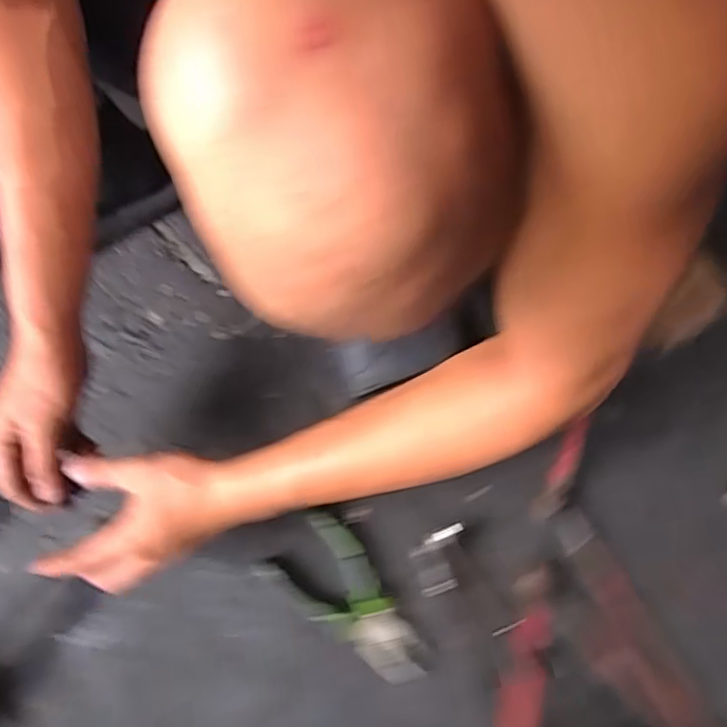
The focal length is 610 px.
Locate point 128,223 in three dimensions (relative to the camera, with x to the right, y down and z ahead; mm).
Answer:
(-261, -155, 672)

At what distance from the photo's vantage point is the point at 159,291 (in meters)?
0.65

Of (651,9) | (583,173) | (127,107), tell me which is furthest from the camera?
(127,107)

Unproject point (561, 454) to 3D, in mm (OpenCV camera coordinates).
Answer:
(169, 77, 518)

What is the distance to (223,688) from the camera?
51.6 cm

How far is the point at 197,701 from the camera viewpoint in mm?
506

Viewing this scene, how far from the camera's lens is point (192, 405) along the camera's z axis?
0.59 m

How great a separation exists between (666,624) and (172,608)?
41.2 cm

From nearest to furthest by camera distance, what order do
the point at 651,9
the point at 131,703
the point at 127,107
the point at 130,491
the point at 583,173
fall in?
the point at 651,9 < the point at 583,173 < the point at 130,491 < the point at 131,703 < the point at 127,107

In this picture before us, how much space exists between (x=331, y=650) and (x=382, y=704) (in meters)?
0.06

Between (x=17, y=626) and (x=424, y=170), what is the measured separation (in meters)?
0.58

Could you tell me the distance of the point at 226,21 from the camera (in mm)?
146

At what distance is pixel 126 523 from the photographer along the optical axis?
16.59 inches

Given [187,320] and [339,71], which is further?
[187,320]

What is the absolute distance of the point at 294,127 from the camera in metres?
0.15

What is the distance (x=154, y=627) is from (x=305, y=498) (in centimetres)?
23.3

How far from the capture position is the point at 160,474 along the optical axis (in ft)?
1.39

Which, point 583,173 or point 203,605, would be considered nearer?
point 583,173

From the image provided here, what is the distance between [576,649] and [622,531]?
110 mm

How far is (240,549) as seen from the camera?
548mm

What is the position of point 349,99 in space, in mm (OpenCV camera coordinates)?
(-3, -64, 147)

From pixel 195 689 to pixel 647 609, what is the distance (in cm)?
38.0

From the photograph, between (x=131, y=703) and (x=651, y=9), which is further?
(x=131, y=703)
